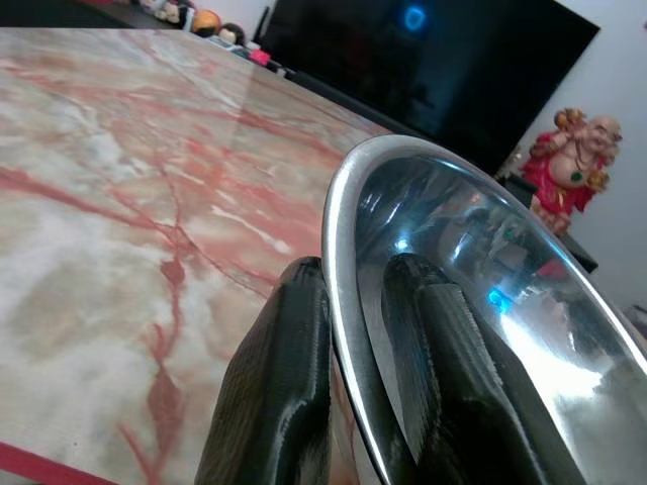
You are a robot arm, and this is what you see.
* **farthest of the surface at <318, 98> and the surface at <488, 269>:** surface at <318, 98>
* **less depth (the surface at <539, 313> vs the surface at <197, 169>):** surface at <539, 313>
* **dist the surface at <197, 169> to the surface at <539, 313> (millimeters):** 308
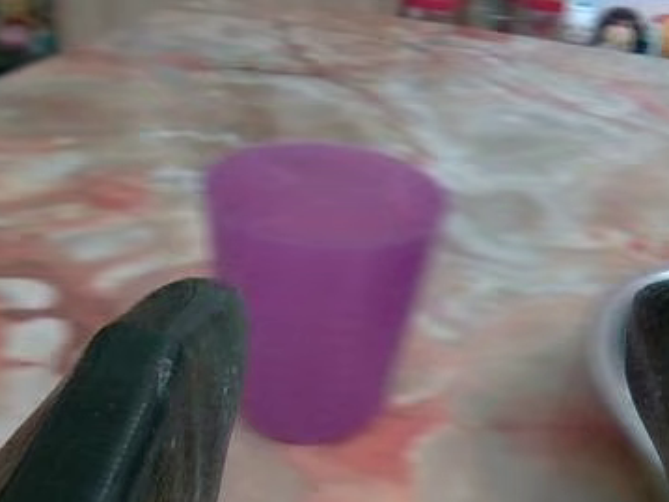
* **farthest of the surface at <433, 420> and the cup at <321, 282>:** surface at <433, 420>
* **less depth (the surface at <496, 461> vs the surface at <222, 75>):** surface at <496, 461>
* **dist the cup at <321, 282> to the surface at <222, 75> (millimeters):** 463
